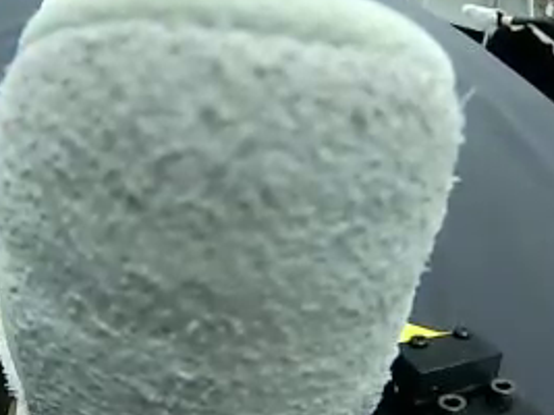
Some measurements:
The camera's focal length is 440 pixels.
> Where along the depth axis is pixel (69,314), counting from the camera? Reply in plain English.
Pixel (69,314) is at a depth of 4.7 cm.
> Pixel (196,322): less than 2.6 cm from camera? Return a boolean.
false
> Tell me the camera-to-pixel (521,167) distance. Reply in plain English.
Looking through the camera, pixel (521,167) is about 27.6 cm away.
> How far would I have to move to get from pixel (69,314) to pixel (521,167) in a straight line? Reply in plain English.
Straight-line distance, pixel (69,314) to pixel (521,167): 30.6 cm.
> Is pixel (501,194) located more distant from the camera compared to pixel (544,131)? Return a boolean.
false
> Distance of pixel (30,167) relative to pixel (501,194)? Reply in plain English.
The real-world distance between pixel (501,194) and pixel (30,167) is approximately 25.9 cm.
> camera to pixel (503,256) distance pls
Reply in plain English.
From where the picture was taken, pixel (503,256) is about 19.8 cm away.
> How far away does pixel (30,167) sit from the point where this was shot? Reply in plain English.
Pixel (30,167) appears at a camera distance of 4.1 cm.
